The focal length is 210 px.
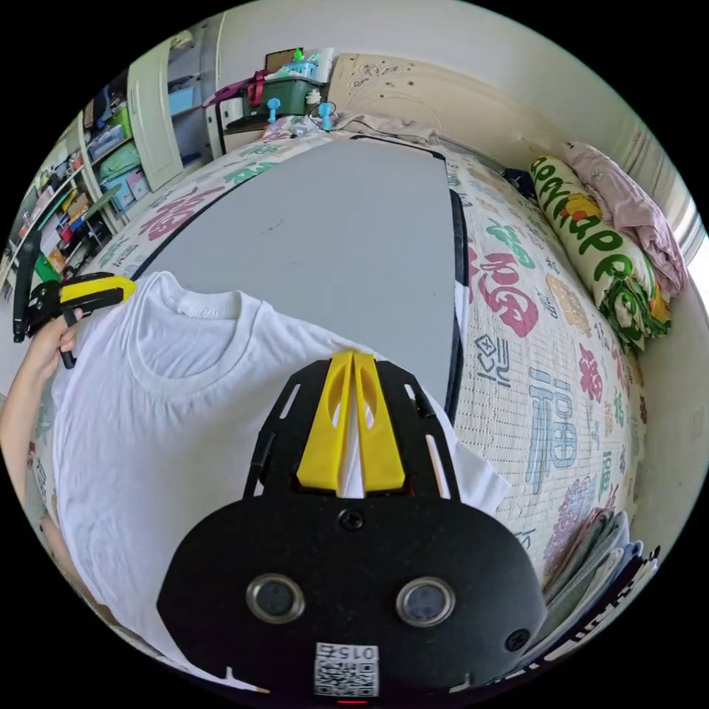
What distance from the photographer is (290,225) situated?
1.188ft

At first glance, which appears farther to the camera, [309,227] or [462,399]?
[309,227]

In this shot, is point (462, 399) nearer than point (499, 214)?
Yes

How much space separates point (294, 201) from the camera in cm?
40.9

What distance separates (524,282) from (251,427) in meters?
0.685

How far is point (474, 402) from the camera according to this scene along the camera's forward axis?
0.894ft

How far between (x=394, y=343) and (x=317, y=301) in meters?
0.123

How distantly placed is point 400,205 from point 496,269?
29.4cm

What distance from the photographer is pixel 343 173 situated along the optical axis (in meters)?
0.517

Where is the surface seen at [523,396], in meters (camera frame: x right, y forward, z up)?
(0.302, 0.291, -0.063)

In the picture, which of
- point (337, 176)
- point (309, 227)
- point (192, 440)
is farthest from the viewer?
point (337, 176)

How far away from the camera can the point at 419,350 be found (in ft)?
0.916

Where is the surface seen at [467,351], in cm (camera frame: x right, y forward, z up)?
(18.3, 30.3, 1.5)

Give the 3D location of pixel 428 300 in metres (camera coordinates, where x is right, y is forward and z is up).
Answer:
(0.125, 0.318, 0.098)

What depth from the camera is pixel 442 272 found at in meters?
0.352

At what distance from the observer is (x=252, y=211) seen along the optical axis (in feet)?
1.257

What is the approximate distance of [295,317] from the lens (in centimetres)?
27.1

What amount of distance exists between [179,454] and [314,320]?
0.814ft

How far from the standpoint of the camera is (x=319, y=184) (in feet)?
1.520

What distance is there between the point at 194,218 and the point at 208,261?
244 mm

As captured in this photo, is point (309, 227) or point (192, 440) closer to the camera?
point (192, 440)

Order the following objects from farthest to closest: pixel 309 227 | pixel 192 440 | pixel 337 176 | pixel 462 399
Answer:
pixel 337 176
pixel 309 227
pixel 462 399
pixel 192 440

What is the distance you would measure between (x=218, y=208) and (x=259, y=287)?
0.371m
